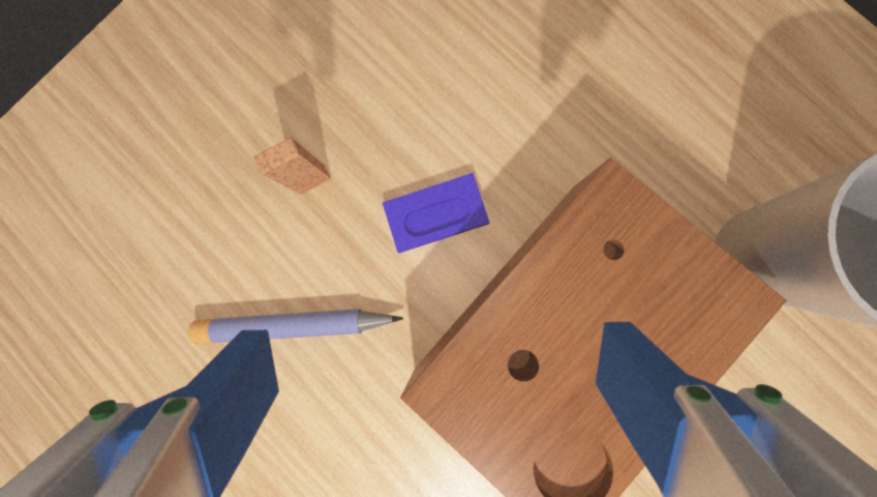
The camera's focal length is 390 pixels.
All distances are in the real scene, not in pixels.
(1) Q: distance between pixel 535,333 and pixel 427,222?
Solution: about 11.0 cm
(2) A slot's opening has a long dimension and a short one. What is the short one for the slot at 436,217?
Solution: about 1.8 cm
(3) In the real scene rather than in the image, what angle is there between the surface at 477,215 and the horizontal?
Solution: about 0 degrees
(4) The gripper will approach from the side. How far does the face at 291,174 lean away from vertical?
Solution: about 0 degrees
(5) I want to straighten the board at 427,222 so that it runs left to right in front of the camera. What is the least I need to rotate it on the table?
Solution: about 18 degrees
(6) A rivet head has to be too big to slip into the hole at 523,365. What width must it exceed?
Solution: about 1.6 cm
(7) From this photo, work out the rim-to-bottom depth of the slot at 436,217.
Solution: about 0.4 cm
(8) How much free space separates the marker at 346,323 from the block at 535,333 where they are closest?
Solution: about 2.8 cm
